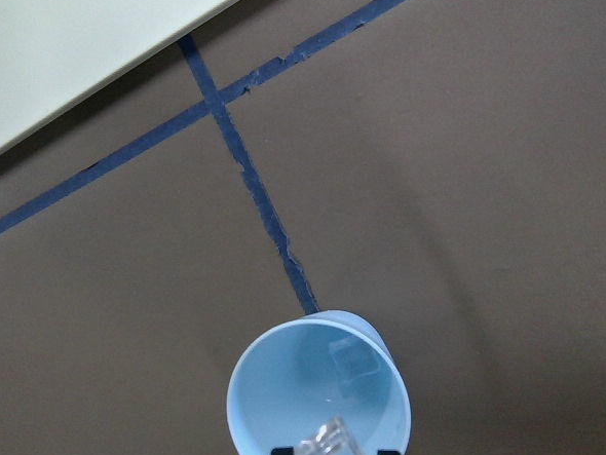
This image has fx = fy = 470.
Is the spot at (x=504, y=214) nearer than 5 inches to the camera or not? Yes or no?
No.
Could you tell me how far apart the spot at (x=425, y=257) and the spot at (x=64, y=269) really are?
9.1 inches.
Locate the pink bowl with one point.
Pink bowl not visible.
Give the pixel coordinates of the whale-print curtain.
Not in frame.
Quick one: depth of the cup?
9.4 inches.
